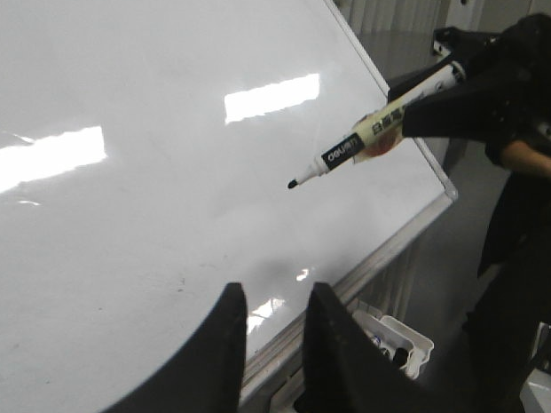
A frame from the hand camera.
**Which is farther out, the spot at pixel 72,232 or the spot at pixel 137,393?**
spot at pixel 72,232

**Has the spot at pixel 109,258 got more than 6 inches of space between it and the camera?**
Yep

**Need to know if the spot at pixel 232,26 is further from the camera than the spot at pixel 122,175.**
Yep

